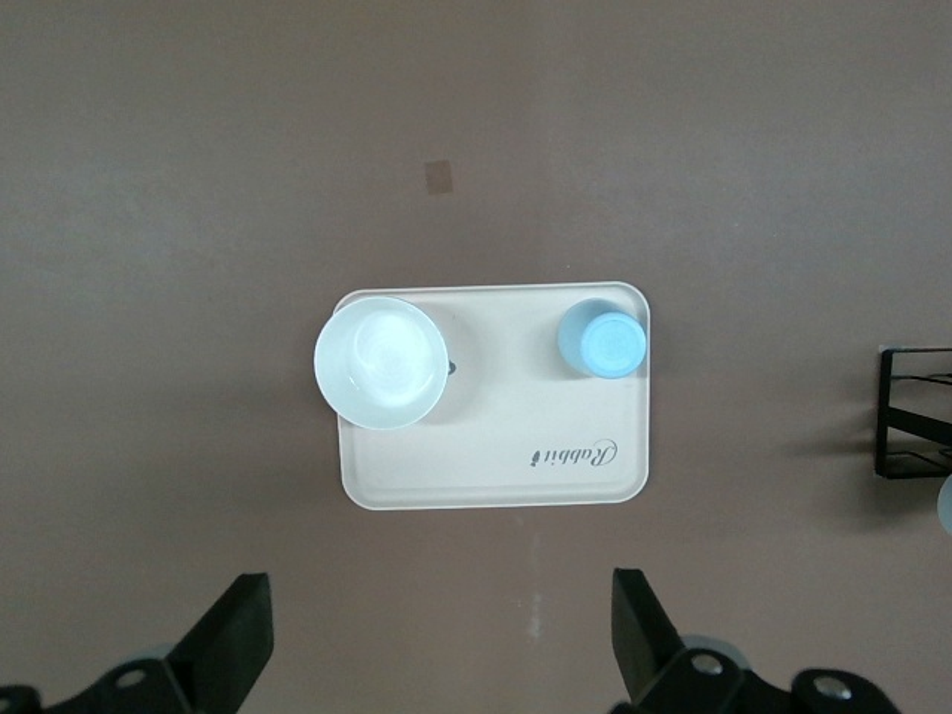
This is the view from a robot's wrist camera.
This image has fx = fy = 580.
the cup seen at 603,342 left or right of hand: right
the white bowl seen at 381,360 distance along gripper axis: 15.4 in
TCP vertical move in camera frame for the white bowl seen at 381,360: up
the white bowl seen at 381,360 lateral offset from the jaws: 3.3 in to the left
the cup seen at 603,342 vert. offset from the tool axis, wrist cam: 2.0 in up
